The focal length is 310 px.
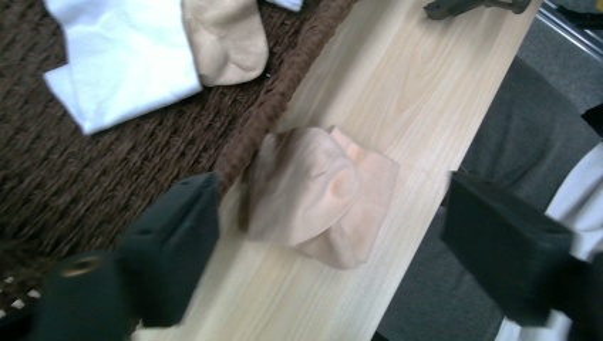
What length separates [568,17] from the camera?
1146mm

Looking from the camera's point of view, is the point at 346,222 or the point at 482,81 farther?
the point at 482,81

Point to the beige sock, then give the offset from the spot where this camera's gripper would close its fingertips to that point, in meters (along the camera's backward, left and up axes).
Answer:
(320, 192), offset (-0.088, -0.003, -0.007)

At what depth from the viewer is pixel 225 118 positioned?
229 mm

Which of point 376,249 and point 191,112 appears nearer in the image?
point 191,112

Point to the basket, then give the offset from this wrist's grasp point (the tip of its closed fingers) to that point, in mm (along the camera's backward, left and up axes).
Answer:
(107, 164), offset (-100, 145, 12)

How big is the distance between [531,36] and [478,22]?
1125 mm

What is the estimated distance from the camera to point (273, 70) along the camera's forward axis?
23.7cm

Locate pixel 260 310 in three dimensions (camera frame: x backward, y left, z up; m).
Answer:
(-0.232, 0.031, -0.106)

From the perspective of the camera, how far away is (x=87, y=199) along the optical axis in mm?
209

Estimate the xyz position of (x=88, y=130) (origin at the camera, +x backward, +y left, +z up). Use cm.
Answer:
(-20.3, 14.1, 2.7)

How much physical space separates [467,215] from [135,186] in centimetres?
20.8

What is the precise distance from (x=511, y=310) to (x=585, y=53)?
1.563 meters

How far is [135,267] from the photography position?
2.42 inches

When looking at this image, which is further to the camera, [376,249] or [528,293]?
[376,249]

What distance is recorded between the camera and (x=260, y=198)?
0.223 metres

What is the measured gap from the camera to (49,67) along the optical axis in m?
0.210

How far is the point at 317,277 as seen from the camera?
242 millimetres

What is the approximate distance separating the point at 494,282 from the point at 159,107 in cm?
21.1
